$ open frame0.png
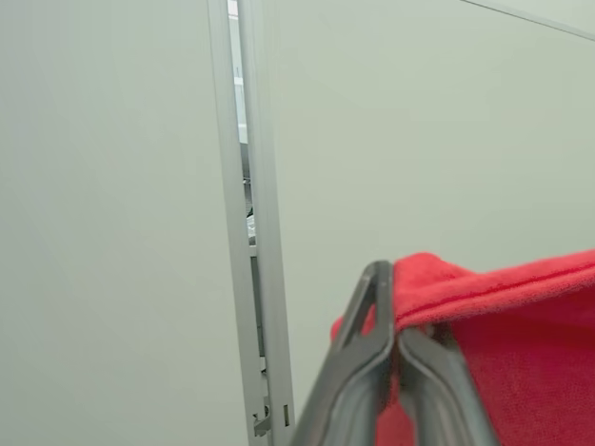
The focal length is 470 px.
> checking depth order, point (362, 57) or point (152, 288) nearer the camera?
point (152, 288)
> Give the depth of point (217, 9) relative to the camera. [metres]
0.694
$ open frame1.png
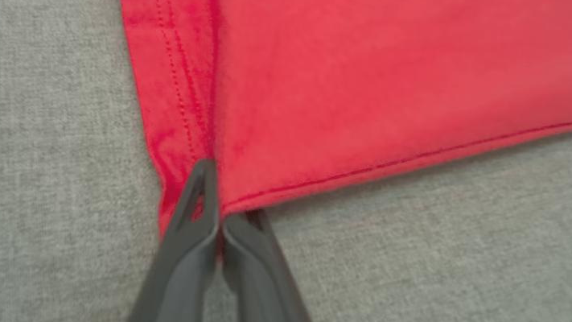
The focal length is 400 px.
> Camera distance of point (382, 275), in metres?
0.111
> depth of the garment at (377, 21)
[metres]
0.157
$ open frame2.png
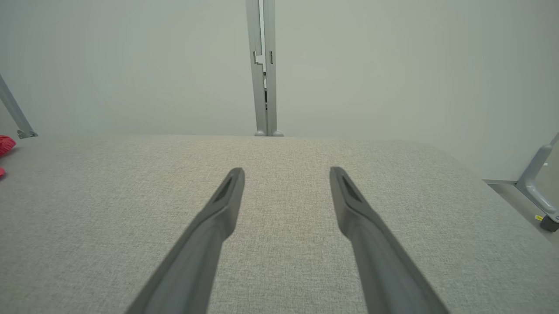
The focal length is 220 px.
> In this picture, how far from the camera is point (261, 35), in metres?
0.602
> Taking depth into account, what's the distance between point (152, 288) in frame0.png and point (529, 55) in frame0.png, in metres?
0.875
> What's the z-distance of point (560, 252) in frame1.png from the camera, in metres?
0.136
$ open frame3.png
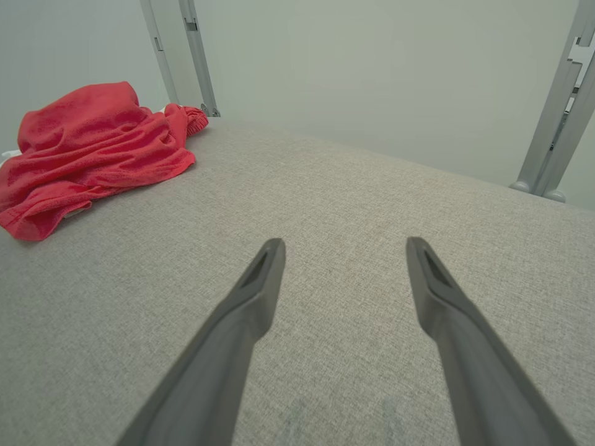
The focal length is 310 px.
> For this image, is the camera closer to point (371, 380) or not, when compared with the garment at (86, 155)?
Yes
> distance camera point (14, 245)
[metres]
0.312
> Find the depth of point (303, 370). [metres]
0.171
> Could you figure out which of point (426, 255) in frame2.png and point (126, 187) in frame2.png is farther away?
point (126, 187) in frame2.png
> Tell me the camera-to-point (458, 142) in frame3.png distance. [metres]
0.588
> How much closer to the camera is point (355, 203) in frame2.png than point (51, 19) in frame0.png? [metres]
0.524
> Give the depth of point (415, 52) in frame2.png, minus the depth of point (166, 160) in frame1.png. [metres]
0.481
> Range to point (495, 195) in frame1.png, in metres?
0.137
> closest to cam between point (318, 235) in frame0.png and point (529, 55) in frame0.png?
point (318, 235) in frame0.png
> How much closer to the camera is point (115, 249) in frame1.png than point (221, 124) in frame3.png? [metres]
0.449
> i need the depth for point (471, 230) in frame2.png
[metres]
0.234
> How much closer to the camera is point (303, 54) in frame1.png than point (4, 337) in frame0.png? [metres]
0.437
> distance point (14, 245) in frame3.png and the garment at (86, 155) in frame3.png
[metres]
0.109
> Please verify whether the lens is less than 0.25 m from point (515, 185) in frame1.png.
Yes
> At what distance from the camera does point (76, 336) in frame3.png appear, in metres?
0.219
